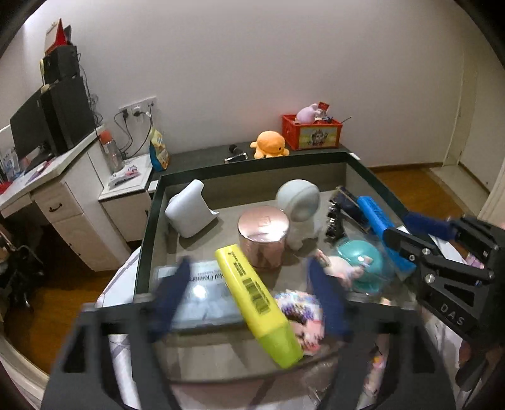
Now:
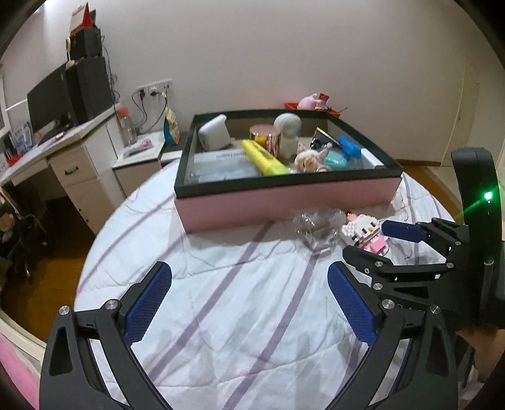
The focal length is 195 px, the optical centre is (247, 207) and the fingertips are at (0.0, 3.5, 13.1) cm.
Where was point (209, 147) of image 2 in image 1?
[181, 233]
